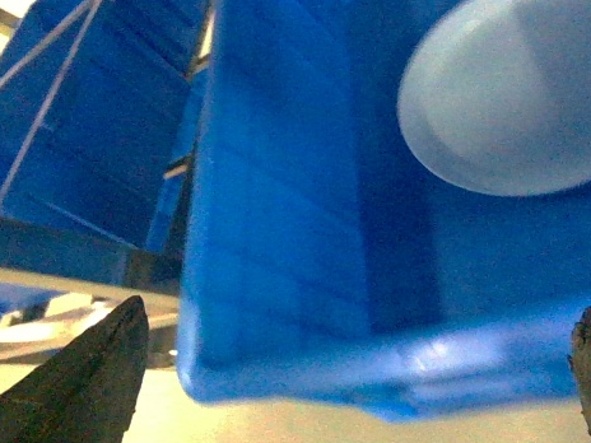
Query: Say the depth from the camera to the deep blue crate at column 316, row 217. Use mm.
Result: 355 mm.
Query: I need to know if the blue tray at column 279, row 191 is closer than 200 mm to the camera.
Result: No.
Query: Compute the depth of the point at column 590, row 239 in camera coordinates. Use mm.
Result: 293 mm.
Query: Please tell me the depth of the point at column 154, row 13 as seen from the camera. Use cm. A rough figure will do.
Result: 77 cm.
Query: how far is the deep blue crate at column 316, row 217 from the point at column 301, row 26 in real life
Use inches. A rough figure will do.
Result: 7 in.
